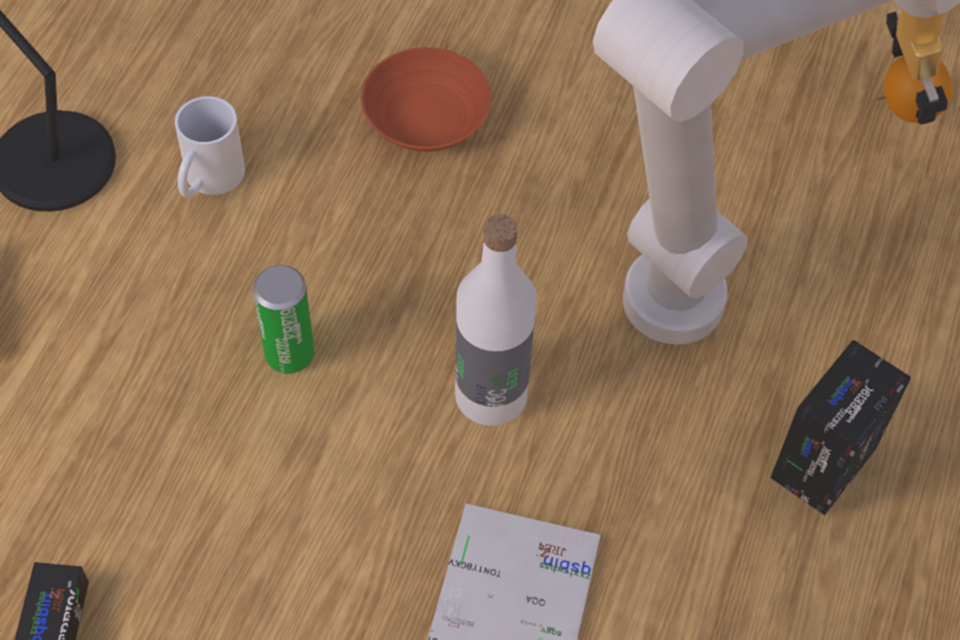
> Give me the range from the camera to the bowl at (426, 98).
1.90 m
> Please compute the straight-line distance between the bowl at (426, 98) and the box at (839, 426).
0.66 m
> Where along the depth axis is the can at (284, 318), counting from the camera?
1.60 m
